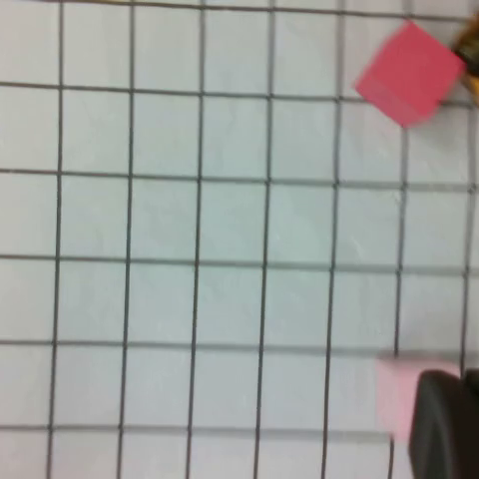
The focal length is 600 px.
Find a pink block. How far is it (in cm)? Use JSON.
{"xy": [413, 72], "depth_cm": 32.4}
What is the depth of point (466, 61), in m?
0.34
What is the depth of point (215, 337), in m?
0.37
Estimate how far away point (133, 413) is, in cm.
37.2
